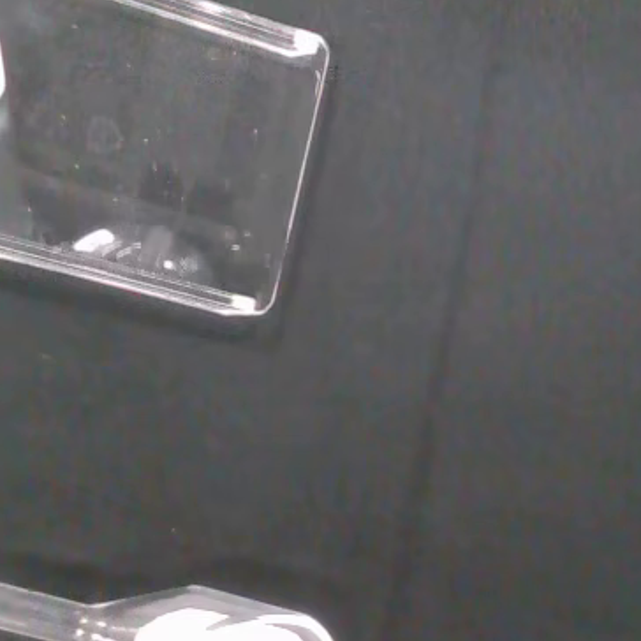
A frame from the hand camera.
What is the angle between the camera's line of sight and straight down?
Approximately 18 degrees.
